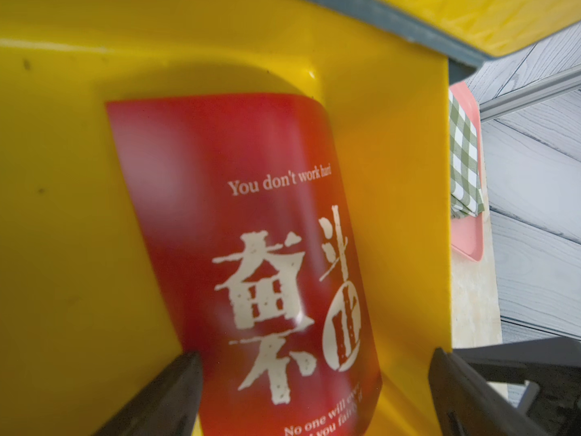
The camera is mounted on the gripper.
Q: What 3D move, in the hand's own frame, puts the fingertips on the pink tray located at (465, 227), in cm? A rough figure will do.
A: 25 to the right; 14 down; 32 forward
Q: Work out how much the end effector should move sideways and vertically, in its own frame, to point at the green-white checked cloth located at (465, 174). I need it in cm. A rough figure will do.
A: 25 to the right; 6 down
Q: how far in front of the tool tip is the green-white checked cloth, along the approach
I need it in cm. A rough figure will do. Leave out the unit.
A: 34
